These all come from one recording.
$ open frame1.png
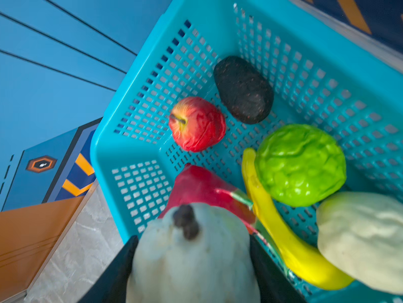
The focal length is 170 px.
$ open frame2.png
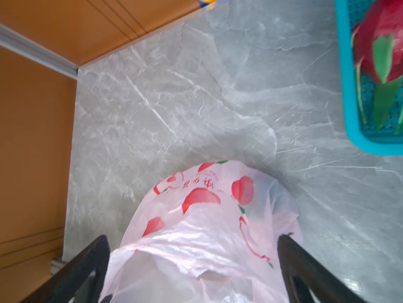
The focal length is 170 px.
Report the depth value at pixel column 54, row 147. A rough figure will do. 647 mm
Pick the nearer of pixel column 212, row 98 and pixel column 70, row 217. pixel column 212, row 98
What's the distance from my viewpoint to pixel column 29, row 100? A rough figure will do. 583 mm
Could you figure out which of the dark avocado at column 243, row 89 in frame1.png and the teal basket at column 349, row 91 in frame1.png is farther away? the dark avocado
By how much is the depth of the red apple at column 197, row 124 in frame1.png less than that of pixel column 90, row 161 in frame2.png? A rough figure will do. 401 mm
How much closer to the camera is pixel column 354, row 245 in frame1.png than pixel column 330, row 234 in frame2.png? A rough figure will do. 175 mm
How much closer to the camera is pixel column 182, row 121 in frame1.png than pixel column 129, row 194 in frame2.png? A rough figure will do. 302 mm
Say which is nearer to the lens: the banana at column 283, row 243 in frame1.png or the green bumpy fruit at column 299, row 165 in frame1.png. the green bumpy fruit
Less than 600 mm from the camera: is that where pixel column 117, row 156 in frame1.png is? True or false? true
